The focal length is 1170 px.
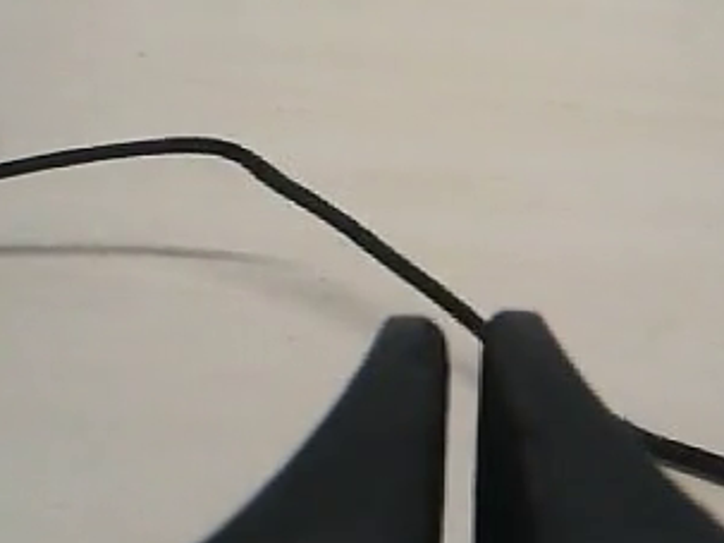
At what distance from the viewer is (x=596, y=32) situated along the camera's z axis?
649 millimetres

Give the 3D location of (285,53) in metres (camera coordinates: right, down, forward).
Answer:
(-0.041, -0.115, 0.620)

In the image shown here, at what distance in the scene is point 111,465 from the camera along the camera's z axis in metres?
0.389

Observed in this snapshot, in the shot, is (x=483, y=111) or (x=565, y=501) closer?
(x=565, y=501)

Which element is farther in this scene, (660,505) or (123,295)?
(123,295)

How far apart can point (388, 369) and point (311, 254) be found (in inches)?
14.78

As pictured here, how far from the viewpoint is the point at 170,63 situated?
610 millimetres

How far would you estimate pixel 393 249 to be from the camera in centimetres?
48.0

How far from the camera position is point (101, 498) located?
37.8 cm

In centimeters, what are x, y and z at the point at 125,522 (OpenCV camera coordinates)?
(-7.0, 7.4, 37.0)

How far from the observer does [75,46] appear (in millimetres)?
623

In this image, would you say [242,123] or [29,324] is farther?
[242,123]

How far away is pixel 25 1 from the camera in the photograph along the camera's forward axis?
2.184 ft

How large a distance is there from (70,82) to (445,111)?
187mm

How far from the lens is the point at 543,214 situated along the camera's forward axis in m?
0.503

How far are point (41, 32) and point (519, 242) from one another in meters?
0.304

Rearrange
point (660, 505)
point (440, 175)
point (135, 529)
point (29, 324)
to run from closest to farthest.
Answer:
point (660, 505) < point (135, 529) < point (29, 324) < point (440, 175)

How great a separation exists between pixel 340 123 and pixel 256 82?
0.059 meters

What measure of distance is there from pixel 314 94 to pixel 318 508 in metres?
0.514

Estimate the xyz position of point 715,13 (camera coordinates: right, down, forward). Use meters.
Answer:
(0.209, -0.151, 0.674)

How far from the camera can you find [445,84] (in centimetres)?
59.6

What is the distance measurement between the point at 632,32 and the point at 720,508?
346 millimetres

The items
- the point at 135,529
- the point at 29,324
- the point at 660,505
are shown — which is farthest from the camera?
the point at 29,324
